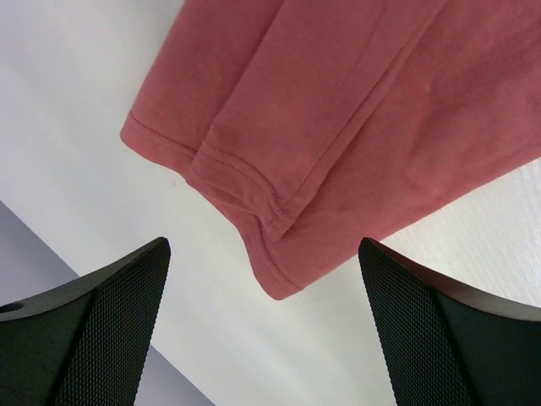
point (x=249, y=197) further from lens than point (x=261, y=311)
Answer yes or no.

No.

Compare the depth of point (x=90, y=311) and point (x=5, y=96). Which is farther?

Point (x=5, y=96).

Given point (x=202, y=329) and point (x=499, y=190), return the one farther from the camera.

Point (x=202, y=329).

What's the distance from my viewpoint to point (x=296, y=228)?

Approximately 187 mm.

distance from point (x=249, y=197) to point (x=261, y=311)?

Approximately 129 mm.

